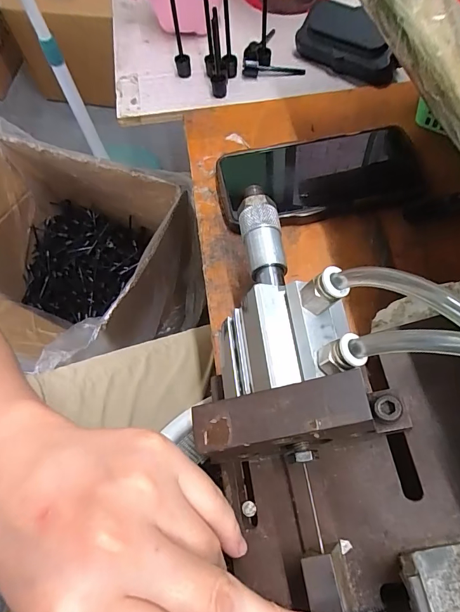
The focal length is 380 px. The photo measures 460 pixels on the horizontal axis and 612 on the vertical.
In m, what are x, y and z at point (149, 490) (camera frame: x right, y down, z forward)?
(-0.027, 0.065, 0.128)

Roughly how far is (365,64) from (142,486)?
412mm

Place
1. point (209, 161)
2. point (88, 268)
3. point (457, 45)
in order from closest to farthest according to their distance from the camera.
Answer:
point (457, 45) < point (209, 161) < point (88, 268)

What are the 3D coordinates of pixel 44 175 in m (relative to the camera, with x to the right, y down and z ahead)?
(-0.417, -0.290, 0.917)

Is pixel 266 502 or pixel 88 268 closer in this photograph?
pixel 266 502

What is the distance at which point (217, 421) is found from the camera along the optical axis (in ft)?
0.487

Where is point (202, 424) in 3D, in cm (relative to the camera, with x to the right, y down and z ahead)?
(-1.0, 4.9, 15.0)

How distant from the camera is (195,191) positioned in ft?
1.092

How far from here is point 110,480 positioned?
12.8 cm

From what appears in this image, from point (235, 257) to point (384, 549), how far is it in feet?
0.702

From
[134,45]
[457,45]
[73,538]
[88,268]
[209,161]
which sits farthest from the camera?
[88,268]

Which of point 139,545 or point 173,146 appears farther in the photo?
point 173,146

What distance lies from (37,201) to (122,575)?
99.9cm

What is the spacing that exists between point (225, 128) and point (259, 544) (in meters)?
0.338

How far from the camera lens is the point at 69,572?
106mm

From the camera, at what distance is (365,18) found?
14.25 inches

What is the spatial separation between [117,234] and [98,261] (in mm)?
80

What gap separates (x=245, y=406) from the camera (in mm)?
147

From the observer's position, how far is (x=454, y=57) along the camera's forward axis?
0.536 ft

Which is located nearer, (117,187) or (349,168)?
(349,168)

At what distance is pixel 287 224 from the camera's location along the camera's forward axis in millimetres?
306

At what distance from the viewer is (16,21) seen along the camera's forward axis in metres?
1.397

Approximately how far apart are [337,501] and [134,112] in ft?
1.264
